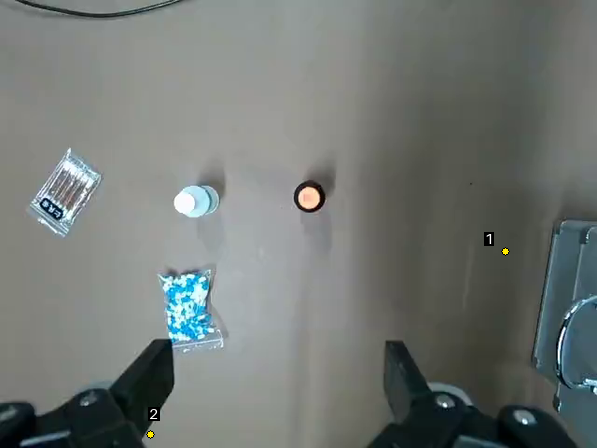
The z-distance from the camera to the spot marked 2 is 639 mm.
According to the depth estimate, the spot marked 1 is 572 mm from the camera.
